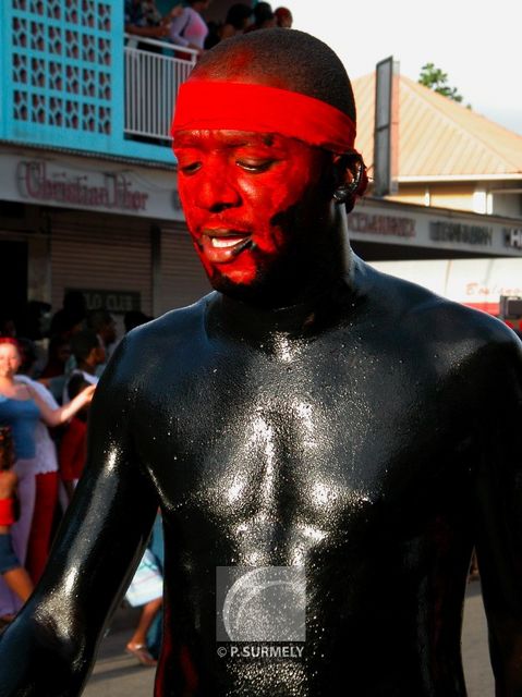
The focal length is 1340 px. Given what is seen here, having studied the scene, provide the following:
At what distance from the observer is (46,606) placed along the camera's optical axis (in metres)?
1.83

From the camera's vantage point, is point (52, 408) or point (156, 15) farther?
point (156, 15)

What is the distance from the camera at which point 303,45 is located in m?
1.81

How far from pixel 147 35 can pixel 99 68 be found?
1203 mm

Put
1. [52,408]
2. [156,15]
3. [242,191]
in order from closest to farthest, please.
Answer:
1. [242,191]
2. [52,408]
3. [156,15]

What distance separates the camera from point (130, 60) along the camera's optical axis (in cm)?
1545

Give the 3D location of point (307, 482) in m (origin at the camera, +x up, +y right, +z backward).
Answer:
(-0.18, 0.06, -1.80)

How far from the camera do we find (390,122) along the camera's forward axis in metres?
18.7

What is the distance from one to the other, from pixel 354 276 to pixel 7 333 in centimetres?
884

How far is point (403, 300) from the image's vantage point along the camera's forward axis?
6.35 ft

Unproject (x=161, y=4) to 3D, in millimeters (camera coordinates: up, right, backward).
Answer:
(5014, -1446, -19484)

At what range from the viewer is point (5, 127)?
13.8m

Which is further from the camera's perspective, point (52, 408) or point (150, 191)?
point (150, 191)

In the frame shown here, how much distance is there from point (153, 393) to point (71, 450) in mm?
6450

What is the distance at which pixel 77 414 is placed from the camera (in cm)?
820

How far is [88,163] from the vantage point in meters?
12.9

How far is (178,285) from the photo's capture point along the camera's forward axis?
18578 millimetres

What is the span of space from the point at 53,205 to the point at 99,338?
357 cm

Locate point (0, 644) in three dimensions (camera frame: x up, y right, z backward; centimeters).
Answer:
(-39, -34, -176)

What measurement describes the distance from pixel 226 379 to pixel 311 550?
0.29 m

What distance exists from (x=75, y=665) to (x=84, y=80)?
13.3m

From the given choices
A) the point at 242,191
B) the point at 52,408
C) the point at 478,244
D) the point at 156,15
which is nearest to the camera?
the point at 242,191

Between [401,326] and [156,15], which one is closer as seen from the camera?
[401,326]
